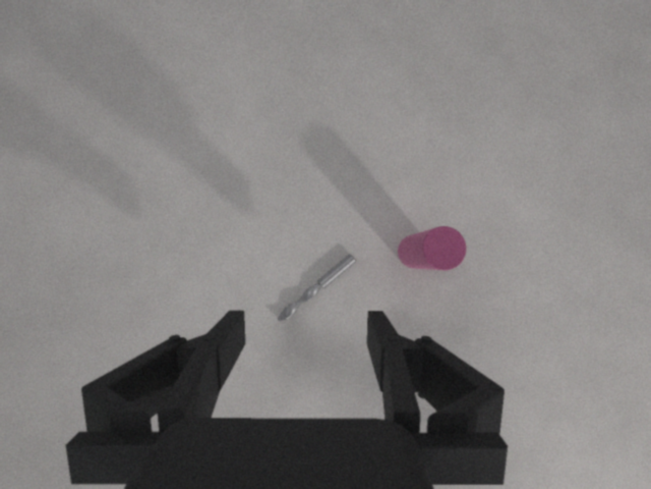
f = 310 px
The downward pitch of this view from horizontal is 86 degrees.
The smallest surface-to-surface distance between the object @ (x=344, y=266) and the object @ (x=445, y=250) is 3.4 centimeters.
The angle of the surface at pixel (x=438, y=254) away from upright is 90 degrees.
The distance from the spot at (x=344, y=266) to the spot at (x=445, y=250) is 7.7 centimeters.
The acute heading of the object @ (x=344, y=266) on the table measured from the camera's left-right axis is 40 degrees.
